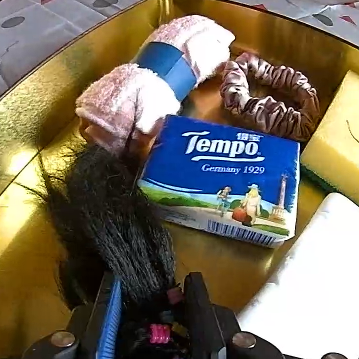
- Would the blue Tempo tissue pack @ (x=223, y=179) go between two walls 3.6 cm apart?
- no
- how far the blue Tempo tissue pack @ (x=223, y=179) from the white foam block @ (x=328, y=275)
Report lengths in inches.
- ~2.5 in
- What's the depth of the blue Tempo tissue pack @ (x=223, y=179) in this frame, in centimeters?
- ~13.3 cm
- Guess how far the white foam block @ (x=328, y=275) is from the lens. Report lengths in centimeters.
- ~11.5 cm
